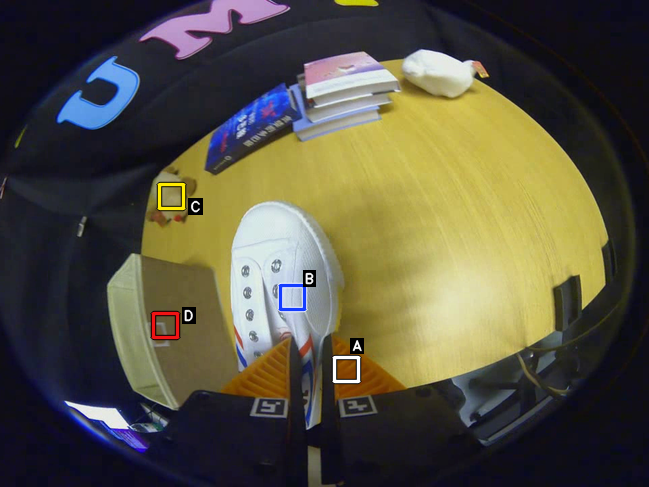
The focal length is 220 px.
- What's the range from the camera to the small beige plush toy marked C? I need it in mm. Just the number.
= 448
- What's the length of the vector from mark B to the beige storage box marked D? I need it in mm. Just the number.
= 247
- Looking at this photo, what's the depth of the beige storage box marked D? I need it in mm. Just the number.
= 232
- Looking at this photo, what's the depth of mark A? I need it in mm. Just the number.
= 94
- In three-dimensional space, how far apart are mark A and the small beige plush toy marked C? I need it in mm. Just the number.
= 569
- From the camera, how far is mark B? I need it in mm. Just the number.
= 126
